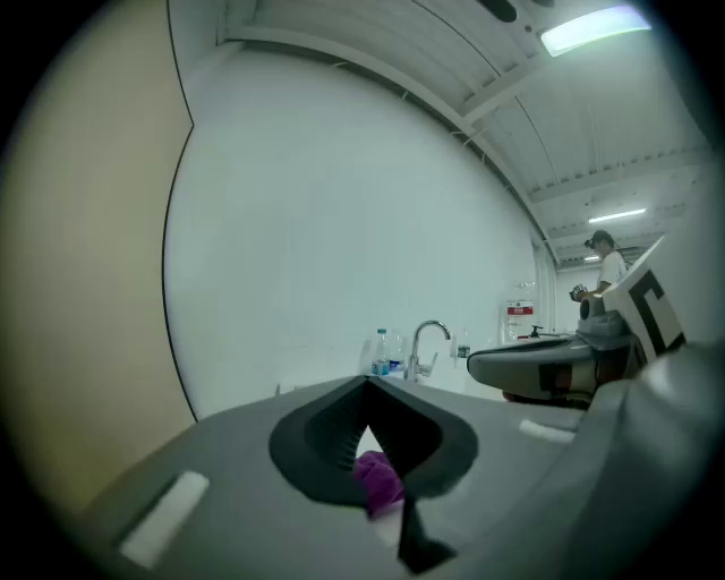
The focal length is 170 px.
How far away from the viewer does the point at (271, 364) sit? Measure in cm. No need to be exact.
49
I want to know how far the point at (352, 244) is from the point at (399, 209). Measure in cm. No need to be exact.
33
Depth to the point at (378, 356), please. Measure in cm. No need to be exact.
61
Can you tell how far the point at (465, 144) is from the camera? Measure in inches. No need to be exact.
51
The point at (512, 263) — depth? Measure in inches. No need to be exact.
56
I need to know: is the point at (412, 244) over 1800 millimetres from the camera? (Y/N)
N
